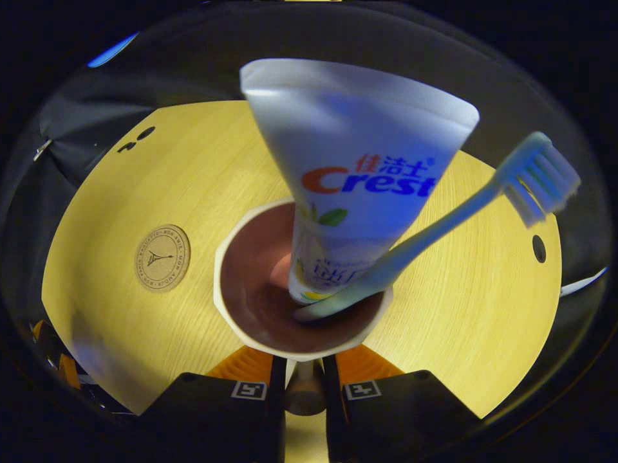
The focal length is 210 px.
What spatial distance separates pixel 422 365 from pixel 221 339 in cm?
20.5

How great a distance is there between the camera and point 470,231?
0.205 meters

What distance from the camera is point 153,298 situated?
0.181 m

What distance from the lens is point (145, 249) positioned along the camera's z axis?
0.681ft

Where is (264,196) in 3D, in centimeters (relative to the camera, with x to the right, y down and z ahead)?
(-5.0, -4.6, 23.1)

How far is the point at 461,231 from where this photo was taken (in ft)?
0.673

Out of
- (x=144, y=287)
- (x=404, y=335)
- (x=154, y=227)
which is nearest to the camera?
(x=404, y=335)

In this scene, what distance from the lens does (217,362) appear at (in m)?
0.153

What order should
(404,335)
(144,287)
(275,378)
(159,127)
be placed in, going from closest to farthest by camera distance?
1. (275,378)
2. (404,335)
3. (144,287)
4. (159,127)

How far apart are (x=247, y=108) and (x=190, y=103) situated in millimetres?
216

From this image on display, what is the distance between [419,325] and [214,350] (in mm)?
206

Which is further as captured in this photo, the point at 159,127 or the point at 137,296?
the point at 159,127

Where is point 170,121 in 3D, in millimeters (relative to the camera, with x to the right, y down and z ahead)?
(-321, -298, 342)

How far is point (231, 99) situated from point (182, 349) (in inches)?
19.93

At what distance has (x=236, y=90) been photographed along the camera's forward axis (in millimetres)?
308

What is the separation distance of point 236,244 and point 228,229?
0.396ft

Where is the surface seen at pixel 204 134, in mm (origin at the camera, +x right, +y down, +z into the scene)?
(-183, -198, 298)

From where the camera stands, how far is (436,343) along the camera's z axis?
0.503ft

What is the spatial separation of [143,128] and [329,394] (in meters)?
0.665

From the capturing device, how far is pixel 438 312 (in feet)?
0.552

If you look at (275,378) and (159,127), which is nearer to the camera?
(275,378)

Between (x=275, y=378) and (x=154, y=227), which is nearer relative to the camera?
(x=275, y=378)

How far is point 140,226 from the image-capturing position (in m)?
0.222
